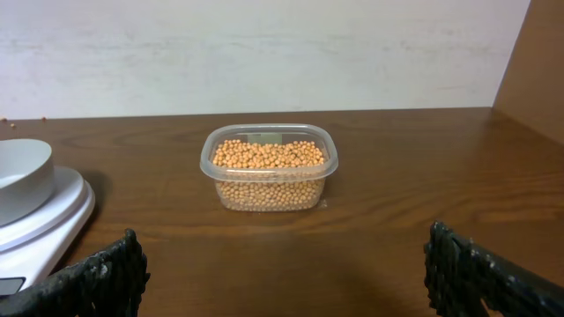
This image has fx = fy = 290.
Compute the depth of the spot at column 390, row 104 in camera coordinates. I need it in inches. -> 24.9 inches.
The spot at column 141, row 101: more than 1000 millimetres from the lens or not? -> No.
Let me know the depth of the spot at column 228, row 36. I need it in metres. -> 0.532 metres.
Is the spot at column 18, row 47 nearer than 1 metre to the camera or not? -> Yes.
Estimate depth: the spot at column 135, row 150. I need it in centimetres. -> 48.9 centimetres.
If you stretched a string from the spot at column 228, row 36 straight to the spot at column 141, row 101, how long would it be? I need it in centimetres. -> 22.3 centimetres.
